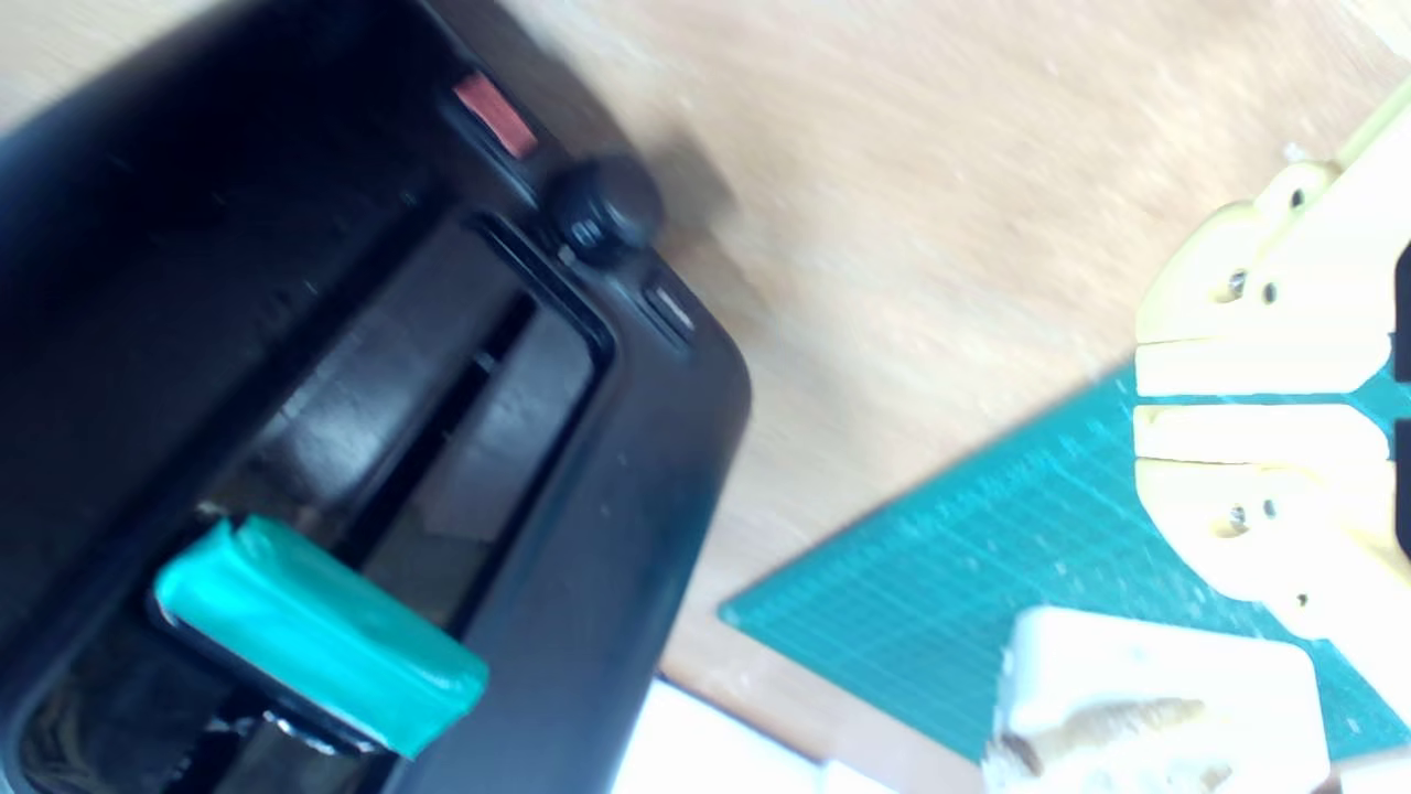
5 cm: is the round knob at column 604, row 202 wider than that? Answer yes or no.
no
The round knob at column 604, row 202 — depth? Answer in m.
~0.256 m
